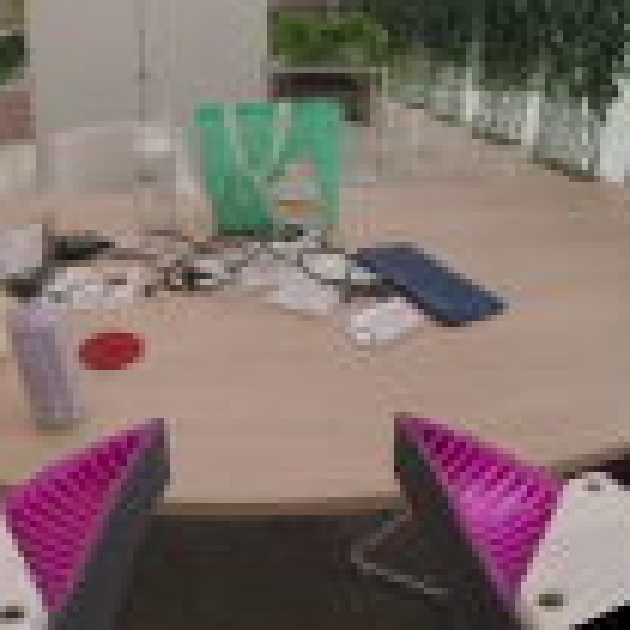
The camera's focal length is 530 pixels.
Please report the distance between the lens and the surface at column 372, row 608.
Close to 112.6 centimeters.
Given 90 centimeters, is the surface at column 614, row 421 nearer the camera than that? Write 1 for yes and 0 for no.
1
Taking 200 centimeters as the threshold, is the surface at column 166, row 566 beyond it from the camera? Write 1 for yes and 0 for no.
0
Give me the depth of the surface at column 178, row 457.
Somewhere near 49.4 centimeters.
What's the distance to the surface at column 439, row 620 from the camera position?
It's 108.5 centimeters away.
